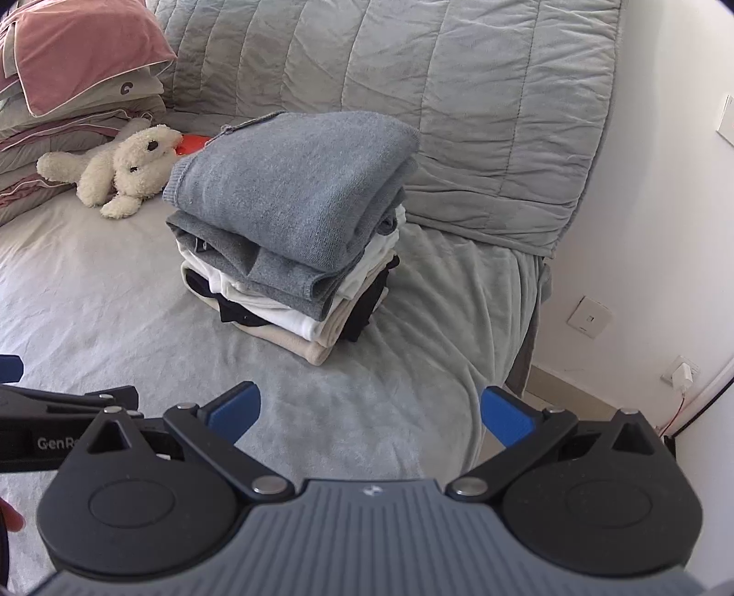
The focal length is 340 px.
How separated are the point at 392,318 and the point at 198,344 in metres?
0.195

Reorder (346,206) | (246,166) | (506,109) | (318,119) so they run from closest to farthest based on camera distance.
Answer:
1. (346,206)
2. (246,166)
3. (318,119)
4. (506,109)

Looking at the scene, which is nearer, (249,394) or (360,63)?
(249,394)

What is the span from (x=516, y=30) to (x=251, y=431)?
1.863ft

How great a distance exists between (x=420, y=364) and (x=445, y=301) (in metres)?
0.092

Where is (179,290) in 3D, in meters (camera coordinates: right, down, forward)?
(-0.211, -0.017, 0.336)

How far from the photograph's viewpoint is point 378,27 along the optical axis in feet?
1.342

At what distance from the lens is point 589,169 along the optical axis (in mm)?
385

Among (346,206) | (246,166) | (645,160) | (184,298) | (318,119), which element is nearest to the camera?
(346,206)

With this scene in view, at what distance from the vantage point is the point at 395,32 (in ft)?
1.315

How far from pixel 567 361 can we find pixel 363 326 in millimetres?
669

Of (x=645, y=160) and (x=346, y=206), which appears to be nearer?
(x=346, y=206)

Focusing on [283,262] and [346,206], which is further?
[283,262]

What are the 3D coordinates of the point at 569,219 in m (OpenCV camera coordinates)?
(0.297, -0.128, 0.436)

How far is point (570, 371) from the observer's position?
75.8 centimetres

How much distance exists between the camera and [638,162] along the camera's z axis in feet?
1.453

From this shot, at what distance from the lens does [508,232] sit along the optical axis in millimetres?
431

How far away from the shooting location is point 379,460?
237mm

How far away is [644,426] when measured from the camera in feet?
0.220

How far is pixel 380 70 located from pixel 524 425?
1.717 ft

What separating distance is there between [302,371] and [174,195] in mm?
195

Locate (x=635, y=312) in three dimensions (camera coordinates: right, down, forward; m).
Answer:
(0.591, 0.016, 0.596)

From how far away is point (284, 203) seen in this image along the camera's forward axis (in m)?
0.220
